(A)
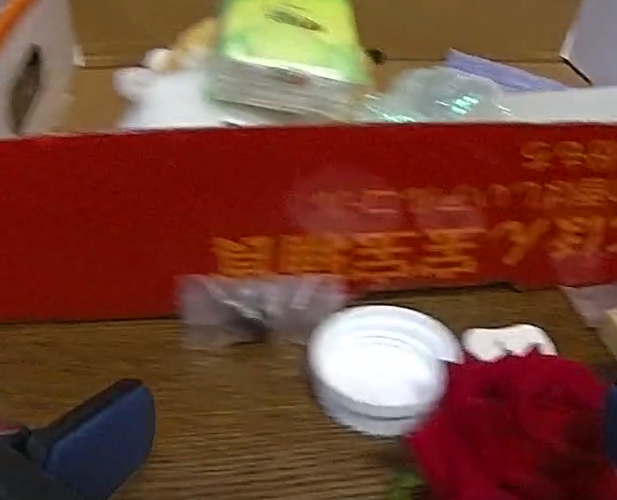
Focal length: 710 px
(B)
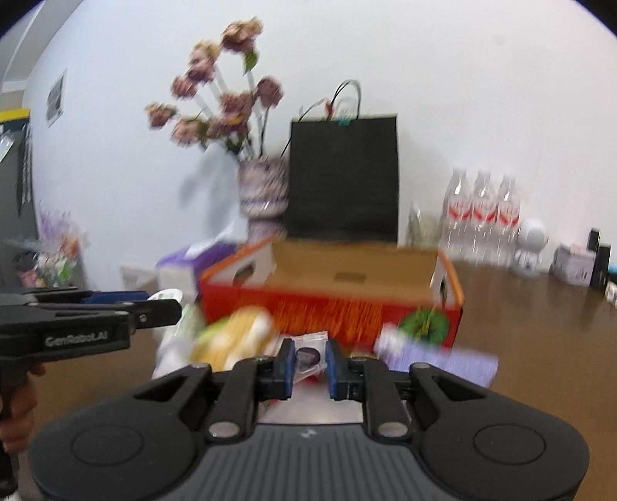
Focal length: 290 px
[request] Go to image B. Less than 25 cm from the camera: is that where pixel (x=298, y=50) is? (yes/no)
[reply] No
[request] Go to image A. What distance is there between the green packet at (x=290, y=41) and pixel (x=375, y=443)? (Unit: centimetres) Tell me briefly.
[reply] It comes to 13.6 cm.
